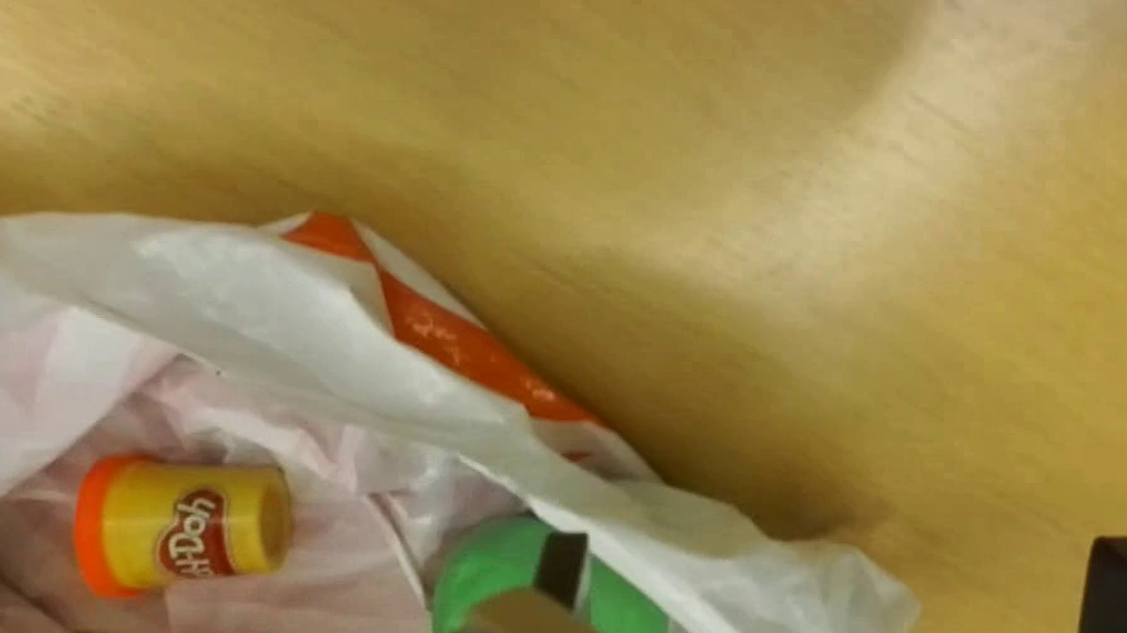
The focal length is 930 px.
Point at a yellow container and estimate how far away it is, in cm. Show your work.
Position in the image: (193, 535)
Edges: (182, 464), (182, 579)
Apparent size = 579 - 464 = 115 px
Actual size ≈ 4.0 cm
Distance from the camera = focal length · actual size / apparent size = 930 · 4.0 / 115 = 32.3 cm
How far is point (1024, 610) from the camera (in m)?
0.364
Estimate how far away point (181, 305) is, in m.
0.251
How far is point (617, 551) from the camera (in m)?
0.248
